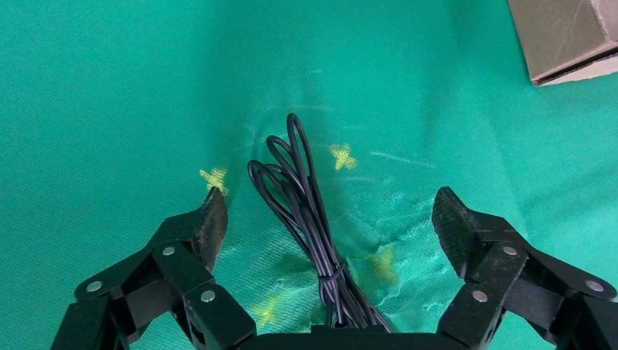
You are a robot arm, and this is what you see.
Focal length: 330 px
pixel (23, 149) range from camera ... 13.9 cm
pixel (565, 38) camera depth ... 17.6 cm
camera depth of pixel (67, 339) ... 7.1 cm
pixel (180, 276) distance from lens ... 8.9 cm
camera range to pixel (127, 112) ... 15.0 cm
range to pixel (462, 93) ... 19.1 cm
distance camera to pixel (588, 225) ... 19.8 cm
